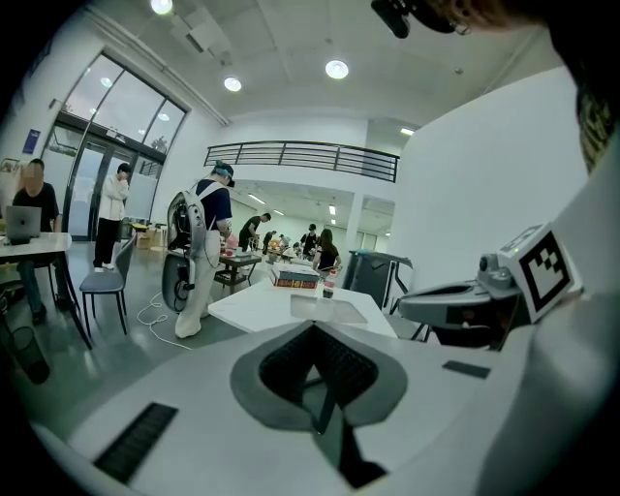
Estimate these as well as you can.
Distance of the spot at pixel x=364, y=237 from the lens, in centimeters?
572.6 centimeters.
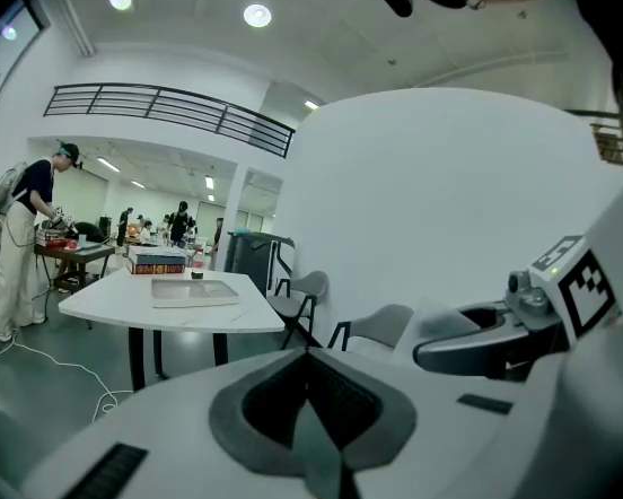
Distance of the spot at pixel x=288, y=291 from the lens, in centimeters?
176.6 centimeters.
